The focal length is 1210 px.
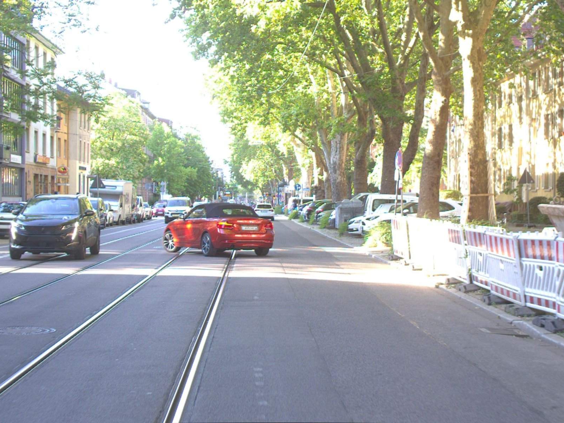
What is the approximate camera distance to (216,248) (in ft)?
105

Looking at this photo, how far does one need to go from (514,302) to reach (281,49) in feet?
139

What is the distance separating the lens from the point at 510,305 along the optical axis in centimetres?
1799

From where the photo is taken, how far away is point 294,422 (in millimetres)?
8279

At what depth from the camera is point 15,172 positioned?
77.1 meters

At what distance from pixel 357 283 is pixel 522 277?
19.4 ft

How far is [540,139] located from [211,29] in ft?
95.8

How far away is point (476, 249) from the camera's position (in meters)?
20.6

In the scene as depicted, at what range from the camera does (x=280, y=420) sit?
327 inches

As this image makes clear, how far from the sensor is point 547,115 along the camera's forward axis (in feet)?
247

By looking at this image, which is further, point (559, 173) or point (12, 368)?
point (559, 173)

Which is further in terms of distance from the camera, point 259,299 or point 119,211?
point 119,211

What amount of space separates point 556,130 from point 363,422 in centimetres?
6681

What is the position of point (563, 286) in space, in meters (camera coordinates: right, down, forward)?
(3.46, 0.91, 14.85)

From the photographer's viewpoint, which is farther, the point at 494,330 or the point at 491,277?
the point at 491,277

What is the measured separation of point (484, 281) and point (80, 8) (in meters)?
37.9

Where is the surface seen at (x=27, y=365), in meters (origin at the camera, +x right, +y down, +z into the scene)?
(-2.33, 1.40, 11.07)

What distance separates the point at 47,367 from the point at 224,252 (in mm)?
20736

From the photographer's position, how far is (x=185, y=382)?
10101 mm

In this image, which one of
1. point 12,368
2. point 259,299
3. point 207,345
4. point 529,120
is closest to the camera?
point 12,368

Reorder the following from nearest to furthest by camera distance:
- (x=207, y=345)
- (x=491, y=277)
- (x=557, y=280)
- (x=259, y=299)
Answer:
(x=207, y=345) < (x=557, y=280) < (x=259, y=299) < (x=491, y=277)

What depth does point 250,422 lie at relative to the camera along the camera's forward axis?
823cm

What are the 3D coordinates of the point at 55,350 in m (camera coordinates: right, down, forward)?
(-2.25, 1.37, 12.04)
